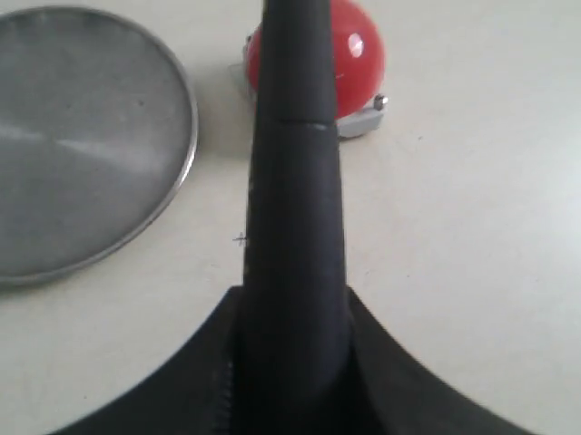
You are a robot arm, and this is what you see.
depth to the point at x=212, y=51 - 13.3 in.
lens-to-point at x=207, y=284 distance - 10.8 in.
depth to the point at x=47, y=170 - 11.6 in.
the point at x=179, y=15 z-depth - 13.8 in.
